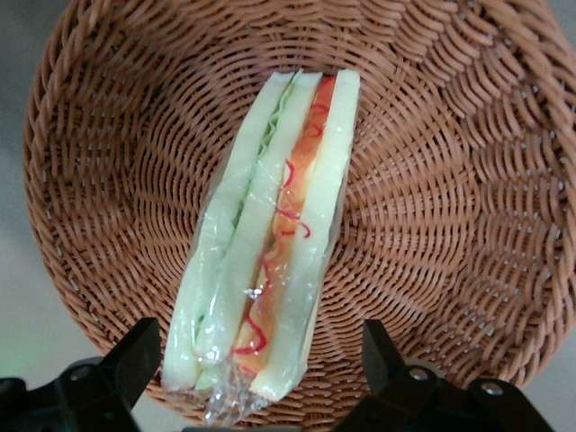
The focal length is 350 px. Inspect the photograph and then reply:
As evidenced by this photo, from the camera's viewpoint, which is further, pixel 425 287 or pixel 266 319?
pixel 425 287

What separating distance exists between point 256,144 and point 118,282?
0.154 meters

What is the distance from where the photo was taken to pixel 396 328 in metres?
0.227

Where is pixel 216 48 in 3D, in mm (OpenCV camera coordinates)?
(-41, -95, 190)

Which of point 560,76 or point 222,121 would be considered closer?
point 560,76

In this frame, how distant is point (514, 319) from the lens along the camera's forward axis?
174mm

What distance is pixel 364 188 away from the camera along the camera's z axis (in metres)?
0.199

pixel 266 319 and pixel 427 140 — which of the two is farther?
pixel 427 140

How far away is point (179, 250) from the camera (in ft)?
0.787

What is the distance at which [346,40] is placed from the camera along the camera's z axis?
177 millimetres

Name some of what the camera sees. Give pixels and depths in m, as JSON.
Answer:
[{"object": "basket", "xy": [467, 208], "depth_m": 0.193}]

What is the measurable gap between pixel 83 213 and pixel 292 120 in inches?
5.88

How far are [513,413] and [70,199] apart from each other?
0.767ft

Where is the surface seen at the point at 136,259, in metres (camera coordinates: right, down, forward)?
(-0.111, 0.028, 0.249)

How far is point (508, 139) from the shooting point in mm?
161

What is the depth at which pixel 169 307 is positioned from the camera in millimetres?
255

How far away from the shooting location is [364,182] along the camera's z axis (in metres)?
0.197
